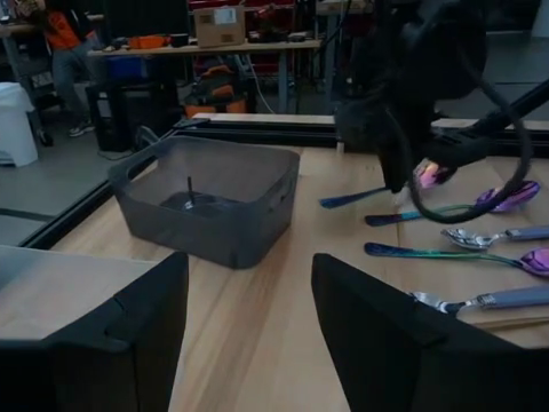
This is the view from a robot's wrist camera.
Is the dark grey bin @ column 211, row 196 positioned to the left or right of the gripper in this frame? left
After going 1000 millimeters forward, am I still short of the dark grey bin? no
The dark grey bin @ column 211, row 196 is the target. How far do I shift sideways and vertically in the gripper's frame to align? left 29 millimeters, down 106 millimeters
